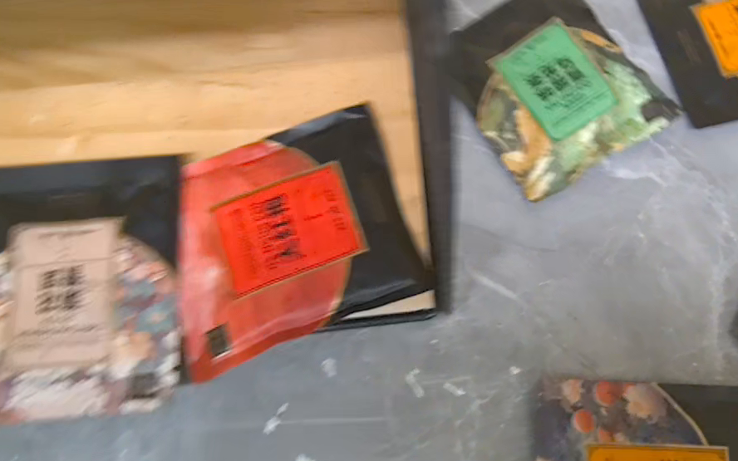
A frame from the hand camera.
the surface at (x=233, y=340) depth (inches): 8
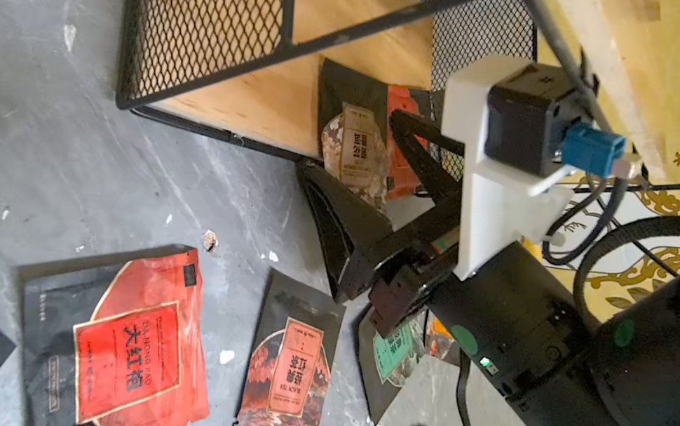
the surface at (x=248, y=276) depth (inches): 10
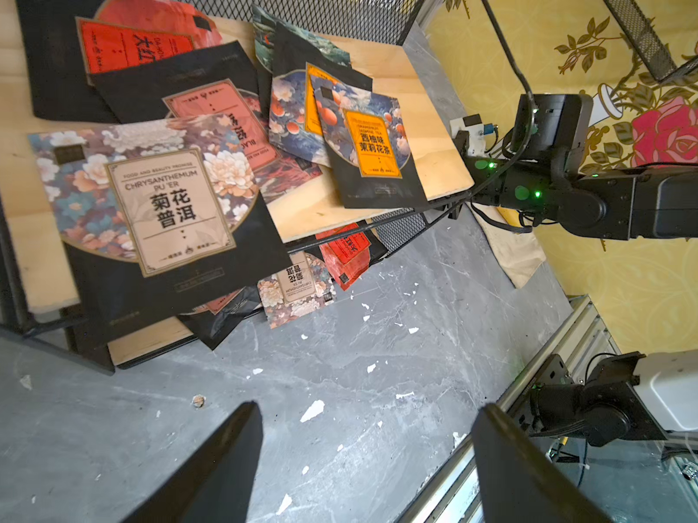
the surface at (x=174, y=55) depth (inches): 6
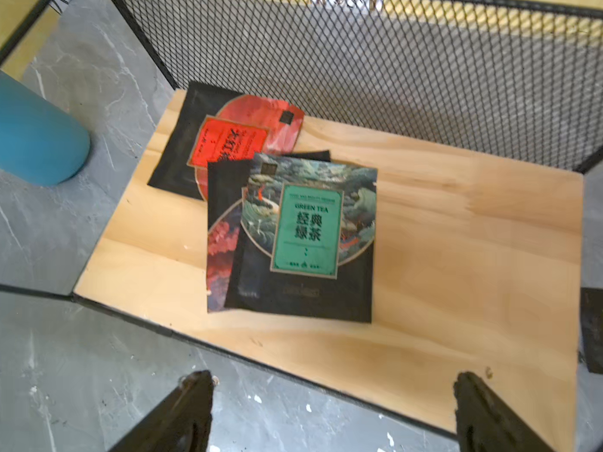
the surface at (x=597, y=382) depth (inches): 10
